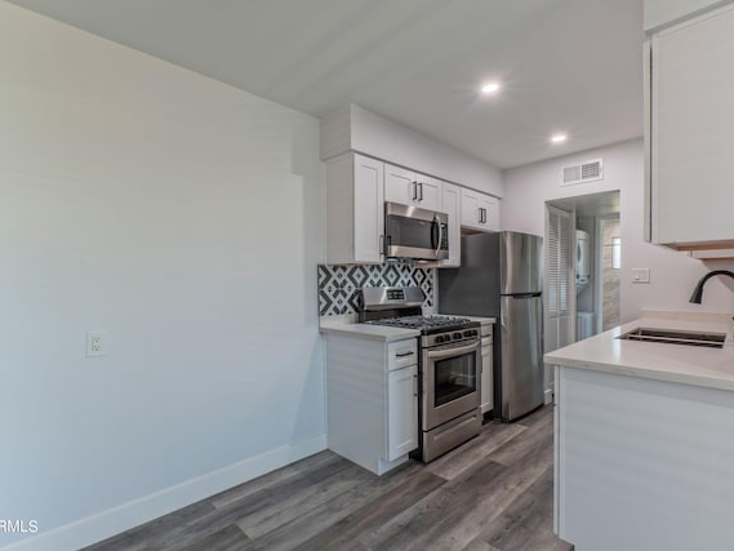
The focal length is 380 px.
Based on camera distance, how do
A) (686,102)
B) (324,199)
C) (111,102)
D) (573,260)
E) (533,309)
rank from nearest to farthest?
(686,102) → (111,102) → (324,199) → (533,309) → (573,260)

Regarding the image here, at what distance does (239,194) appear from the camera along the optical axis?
249cm

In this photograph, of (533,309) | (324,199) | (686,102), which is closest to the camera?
(686,102)

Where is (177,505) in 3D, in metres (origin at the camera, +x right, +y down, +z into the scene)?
(-1.08, 1.31, 2.17)

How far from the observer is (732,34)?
144cm

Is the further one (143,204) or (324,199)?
(324,199)

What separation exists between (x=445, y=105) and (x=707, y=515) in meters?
2.52

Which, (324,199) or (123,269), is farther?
(324,199)

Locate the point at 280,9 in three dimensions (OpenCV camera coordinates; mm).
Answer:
(-399, -1225, 1762)

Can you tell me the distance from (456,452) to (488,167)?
111 inches

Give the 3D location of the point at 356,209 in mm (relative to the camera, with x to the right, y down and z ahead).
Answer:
(-76, -475, 2768)

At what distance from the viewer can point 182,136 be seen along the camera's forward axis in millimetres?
2240

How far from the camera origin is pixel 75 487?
72.8 inches

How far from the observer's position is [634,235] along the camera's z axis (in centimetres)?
348

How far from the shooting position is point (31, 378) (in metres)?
1.74

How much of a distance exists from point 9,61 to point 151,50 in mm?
625

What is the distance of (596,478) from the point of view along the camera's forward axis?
5.09 ft

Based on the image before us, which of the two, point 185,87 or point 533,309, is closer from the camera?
point 185,87

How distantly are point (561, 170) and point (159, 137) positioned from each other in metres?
3.59

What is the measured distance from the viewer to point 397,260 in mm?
3145

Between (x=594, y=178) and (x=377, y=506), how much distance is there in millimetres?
3408

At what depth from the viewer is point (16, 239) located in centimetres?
170

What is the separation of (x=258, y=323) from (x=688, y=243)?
2.30m
